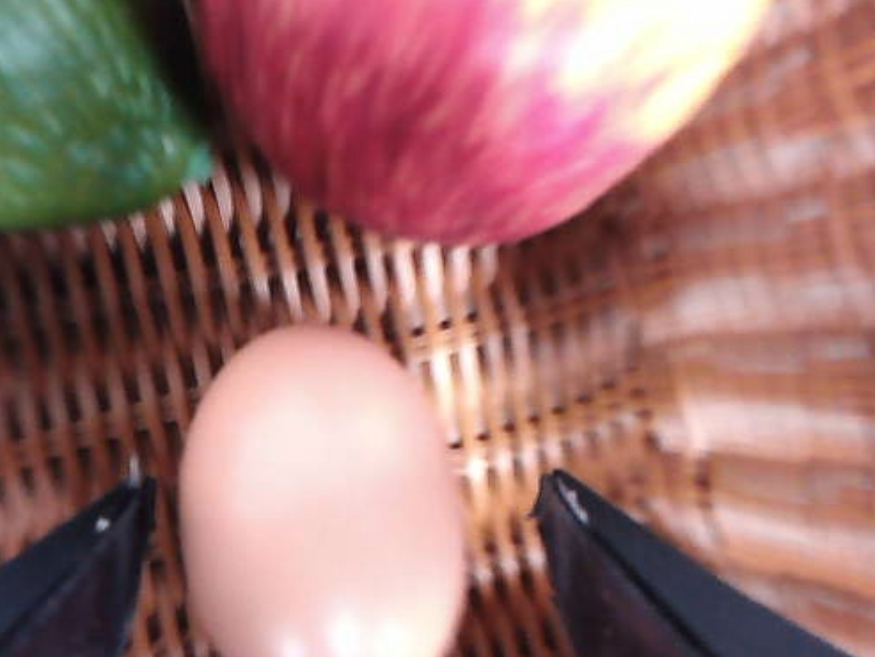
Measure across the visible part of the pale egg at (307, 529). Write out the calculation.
Real span ≈ 4.2 cm
Endpoints: (180, 529), (464, 529)
Span in pixels = 464 - 180 = 284 px
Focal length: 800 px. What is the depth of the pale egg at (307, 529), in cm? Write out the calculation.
Depth = focal length · real span / span in pixels = 800 · 4.2 / 284 = 11.8 cm
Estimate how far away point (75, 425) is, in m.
0.146
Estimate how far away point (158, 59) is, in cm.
10.8
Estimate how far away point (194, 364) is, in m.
0.148
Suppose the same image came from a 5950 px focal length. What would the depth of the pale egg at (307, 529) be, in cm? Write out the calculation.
Depth = focal length · real span / span in pixels = 5950 · 4.2 / 284 = 88.0 cm
